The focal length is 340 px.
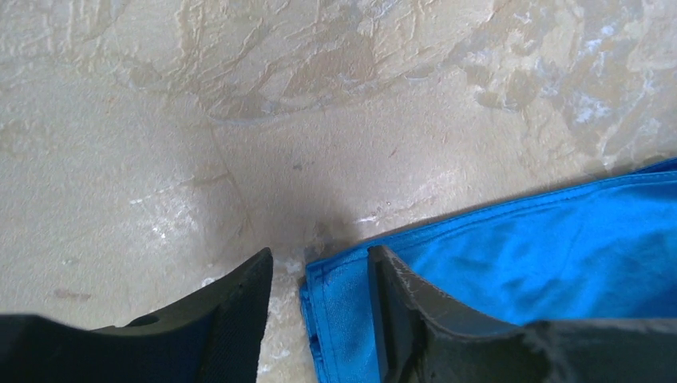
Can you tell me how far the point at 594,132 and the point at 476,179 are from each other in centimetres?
7.3

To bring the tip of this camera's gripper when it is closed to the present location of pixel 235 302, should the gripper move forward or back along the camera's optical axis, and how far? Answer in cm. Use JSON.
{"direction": "back", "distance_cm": 6.0}

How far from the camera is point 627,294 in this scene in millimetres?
214

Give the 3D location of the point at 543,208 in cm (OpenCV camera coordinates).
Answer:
(10.6, 0.7, 18.2)

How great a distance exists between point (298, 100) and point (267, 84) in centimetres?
1.3

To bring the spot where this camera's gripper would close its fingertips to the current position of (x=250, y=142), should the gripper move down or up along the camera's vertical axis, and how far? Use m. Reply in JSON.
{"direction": "up", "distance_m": 0.046}

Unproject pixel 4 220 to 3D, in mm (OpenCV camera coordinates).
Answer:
(-124, 9, 124)

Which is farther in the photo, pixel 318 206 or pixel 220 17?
pixel 318 206

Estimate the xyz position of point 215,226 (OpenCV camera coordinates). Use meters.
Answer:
(-0.054, 0.013, 0.143)

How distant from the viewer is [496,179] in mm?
172

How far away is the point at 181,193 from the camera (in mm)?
137

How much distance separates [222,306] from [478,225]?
0.439ft

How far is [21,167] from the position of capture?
121 mm

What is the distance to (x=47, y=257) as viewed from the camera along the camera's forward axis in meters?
0.13

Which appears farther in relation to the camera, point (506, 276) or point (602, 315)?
point (602, 315)

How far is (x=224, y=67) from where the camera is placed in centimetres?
12.9

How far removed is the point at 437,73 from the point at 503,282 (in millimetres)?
117

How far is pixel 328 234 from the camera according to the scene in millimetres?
157

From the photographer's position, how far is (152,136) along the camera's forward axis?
129mm

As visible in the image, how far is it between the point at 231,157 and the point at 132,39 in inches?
2.06

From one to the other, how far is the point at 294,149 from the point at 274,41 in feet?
0.14

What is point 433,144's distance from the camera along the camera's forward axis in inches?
6.23

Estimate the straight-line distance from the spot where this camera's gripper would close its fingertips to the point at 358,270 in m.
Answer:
0.02

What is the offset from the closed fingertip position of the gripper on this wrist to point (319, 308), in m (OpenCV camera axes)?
(-0.004, 0.028, 0.013)

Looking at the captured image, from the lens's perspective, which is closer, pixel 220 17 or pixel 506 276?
pixel 220 17

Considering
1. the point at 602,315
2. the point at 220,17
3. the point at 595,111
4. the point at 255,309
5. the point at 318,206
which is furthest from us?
the point at 602,315

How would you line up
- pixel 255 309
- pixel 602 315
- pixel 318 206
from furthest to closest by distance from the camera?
pixel 602 315
pixel 318 206
pixel 255 309
